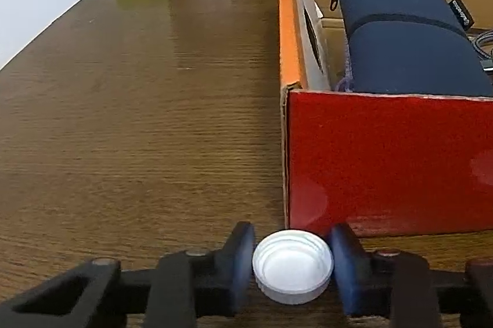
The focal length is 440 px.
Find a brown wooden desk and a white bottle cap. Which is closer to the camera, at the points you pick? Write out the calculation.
Brown wooden desk: pixel (95, 117), depth ≈ 24.7 cm
White bottle cap: pixel (292, 265), depth ≈ 12.6 cm
Compare the depths: 12.6 < 24.7
Answer: white bottle cap
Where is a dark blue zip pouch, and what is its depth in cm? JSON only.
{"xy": [409, 36], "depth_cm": 19.4}
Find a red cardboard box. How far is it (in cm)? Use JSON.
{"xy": [472, 164], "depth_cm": 14.7}
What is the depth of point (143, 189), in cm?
19.8
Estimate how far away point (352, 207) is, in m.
0.16
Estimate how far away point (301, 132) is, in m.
0.14
